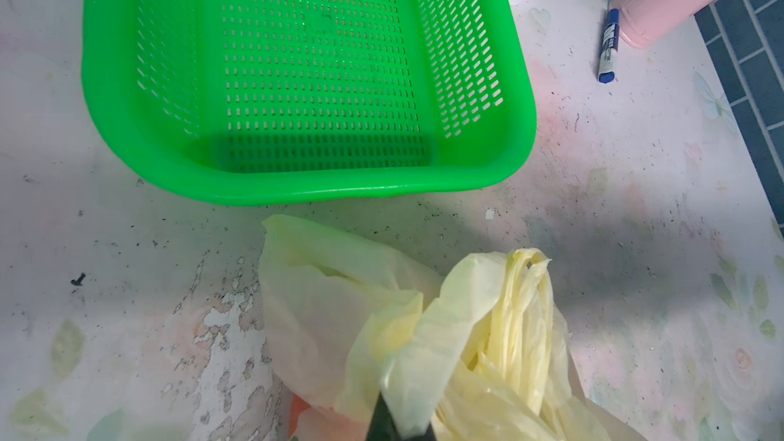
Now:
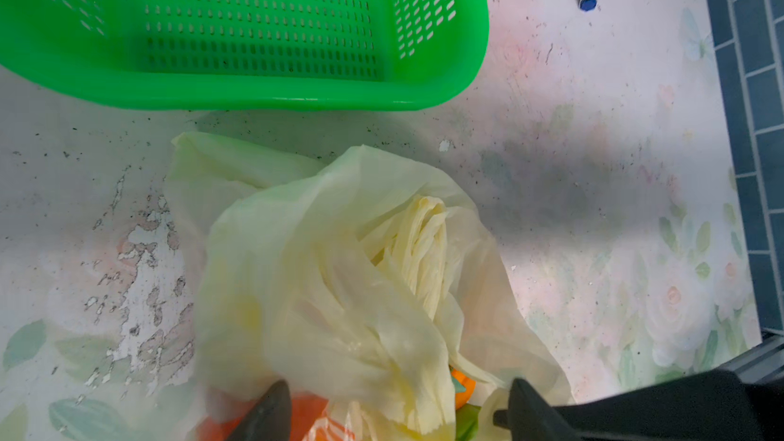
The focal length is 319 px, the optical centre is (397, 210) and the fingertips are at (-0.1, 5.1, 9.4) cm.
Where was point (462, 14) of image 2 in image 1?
[509, 100]
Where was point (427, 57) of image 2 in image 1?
[475, 137]
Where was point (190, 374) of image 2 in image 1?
out of view
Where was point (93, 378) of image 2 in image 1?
out of view
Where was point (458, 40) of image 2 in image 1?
[507, 123]
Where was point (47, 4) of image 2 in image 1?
[165, 118]
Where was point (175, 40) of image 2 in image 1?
[252, 137]
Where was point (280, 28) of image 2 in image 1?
[339, 119]
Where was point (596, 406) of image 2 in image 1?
out of view
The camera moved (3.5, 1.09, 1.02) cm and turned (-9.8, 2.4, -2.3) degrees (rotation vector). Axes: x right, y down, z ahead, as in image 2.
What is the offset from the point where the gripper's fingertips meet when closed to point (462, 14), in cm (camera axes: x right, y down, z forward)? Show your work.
Same point in image 1: (509, 100)
Lens distortion: small
Without the rotation = (509, 100) rotated by (9.8, -2.4, 2.3) degrees = (508, 41)
Shift in x = 508 - 462 = 46 px
Pixels from centre = 508 - 397 = 111 px
Depth = (focal length · move right - pixels from centre · move ahead) / shift = (319 · 3.5 - 111 · 1.02) / 46 = (1116.5 - 113.22) / 46 = 1003.28 / 46 = 21.8 cm
Right of the camera ≈ 4.5 cm
Down from the camera ≈ -12.6 cm
Offset = (right, down, depth) - fingertips = (4.5, -12.6, 21.8) - (-0.1, 5.1, 9.4) = (4.6, -17.7, 12.4) cm
Between the fingers? no
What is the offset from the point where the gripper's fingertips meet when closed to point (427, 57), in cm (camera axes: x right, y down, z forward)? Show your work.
Same point in image 1: (475, 137)
Lens distortion: small
Without the rotation = (475, 137) rotated by (9.8, -2.4, 2.3) degrees = (469, 81)
Shift in x = 469 - 427 = 42 px
Pixels from centre = 469 - 397 = 72 px
Depth = (focal length · move right - pixels from centre · move ahead) / shift = (319 · 3.5 - 72 · 1.02) / 42 = (1116.5 - 73.44) / 42 = 1043.06 / 42 = 24.8 cm
Right of the camera ≈ 2.4 cm
Down from the camera ≈ -11.2 cm
Offset = (right, down, depth) - fingertips = (2.4, -11.2, 24.8) - (-0.1, 5.1, 9.4) = (2.5, -16.3, 15.4) cm
Between the fingers? no
